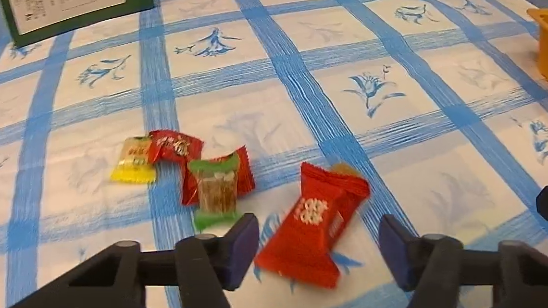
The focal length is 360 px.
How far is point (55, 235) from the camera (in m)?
0.180
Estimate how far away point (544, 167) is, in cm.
25.2
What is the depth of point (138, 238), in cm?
19.0
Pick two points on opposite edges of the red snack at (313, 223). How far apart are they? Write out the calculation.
Physical size ≈ 6.6 cm
Edge pixels: (292, 281), (333, 170)
Apparent size = √((333 - 292)² + (281 - 170)²) = 118 px
